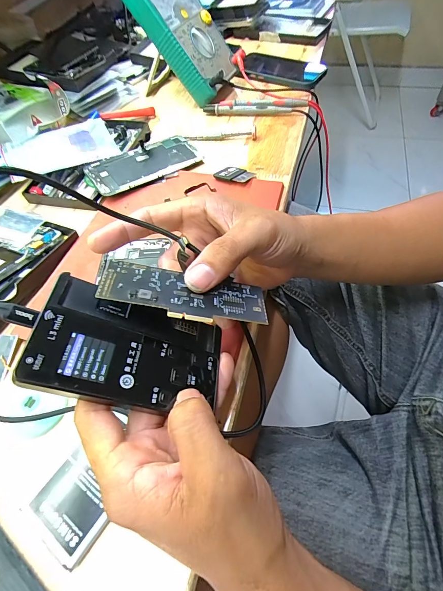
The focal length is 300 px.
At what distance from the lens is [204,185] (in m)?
0.33

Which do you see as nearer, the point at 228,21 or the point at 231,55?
the point at 231,55

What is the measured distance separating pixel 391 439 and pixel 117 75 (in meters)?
0.67

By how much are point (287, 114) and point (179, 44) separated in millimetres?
176

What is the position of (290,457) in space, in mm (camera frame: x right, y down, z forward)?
(86, 201, 376)

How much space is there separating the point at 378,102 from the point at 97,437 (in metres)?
2.30

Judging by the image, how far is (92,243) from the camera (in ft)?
0.68

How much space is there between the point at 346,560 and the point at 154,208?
37.5cm

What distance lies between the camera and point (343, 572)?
0.30 m

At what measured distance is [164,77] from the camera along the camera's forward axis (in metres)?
0.52

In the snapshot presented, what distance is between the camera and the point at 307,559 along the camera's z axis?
0.16 m

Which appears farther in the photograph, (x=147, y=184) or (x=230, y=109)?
(x=230, y=109)

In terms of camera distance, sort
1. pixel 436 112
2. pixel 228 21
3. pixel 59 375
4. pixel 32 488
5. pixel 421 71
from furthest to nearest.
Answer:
pixel 421 71
pixel 436 112
pixel 228 21
pixel 32 488
pixel 59 375

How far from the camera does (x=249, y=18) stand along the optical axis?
600 mm

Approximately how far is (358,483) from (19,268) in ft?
1.38

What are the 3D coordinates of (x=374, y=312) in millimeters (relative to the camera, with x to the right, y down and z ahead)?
(187, 21, 370)

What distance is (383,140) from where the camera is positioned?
5.507 feet

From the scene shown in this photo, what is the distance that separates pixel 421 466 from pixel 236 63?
59.1cm

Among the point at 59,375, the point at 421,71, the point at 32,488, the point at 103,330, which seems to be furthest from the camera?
the point at 421,71

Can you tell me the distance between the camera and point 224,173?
1.175 feet

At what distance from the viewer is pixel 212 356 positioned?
0.647ft

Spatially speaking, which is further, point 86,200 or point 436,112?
point 436,112

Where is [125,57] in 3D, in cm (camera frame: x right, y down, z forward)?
(-17.7, -43.6, 55.8)
